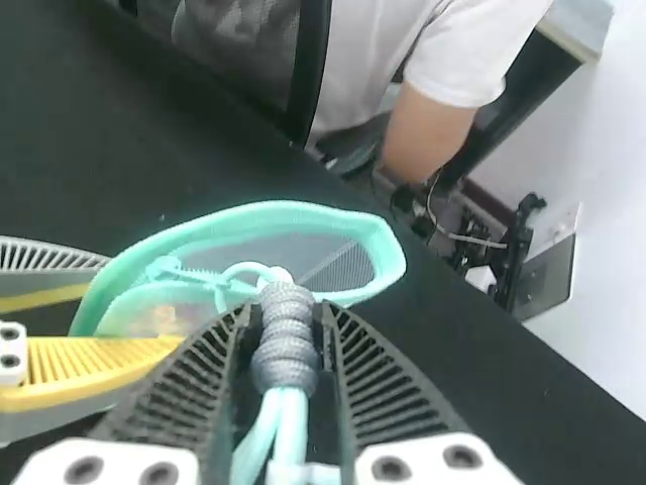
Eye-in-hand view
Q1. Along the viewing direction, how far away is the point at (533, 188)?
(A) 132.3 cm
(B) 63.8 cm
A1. (A)

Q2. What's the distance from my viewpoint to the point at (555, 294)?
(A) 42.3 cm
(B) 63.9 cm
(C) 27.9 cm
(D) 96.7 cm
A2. (D)

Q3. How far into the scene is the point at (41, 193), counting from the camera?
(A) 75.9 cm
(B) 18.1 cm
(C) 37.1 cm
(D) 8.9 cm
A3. (C)

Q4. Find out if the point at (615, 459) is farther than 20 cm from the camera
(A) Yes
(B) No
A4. (A)

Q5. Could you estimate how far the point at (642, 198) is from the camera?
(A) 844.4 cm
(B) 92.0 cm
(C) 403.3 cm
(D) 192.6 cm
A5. (B)

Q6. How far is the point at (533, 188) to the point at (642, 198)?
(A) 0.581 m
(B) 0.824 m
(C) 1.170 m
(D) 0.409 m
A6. (D)

